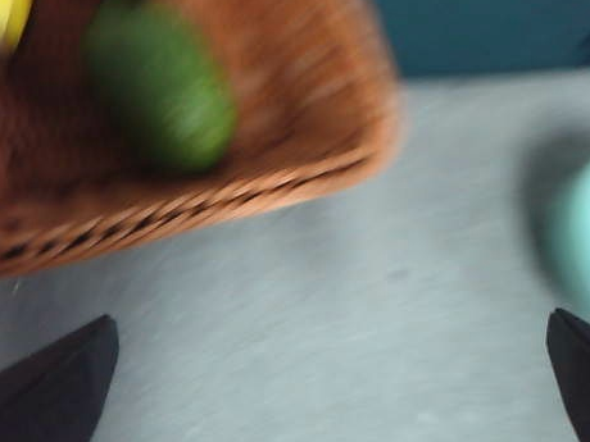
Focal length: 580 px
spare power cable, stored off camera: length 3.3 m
Input: Depth order question: does the spot at pixel (x=116, y=237) come after the spot at pixel (x=175, y=364) going away from the camera? Answer yes or no.
Output: No.
Input: Quick check: how far is the avocado @ (x=160, y=99) from the spot at pixel (x=505, y=90), in cm? Just the number.
Output: 22.1
Input: Find the distance between the avocado @ (x=160, y=99) and the camera. Report lengths in cm. Just the number.
Output: 22.8
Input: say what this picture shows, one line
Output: A blurry wrist-camera view of a woven basket holding a green oval item on a grey surface, with a teal object at the right edge and two dark gripper fingers at the lower corners.
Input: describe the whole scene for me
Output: A brown woven basket sits at the upper left of a grey surface, with a green oval item and part of something yellow inside it. Part of a light teal object shows at the right edge, and there's a dark teal area at the top right. Dark gripper fingers show at the lower left and lower right, and the image is blurry.
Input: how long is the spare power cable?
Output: The spare power cable is 3.3 m long.
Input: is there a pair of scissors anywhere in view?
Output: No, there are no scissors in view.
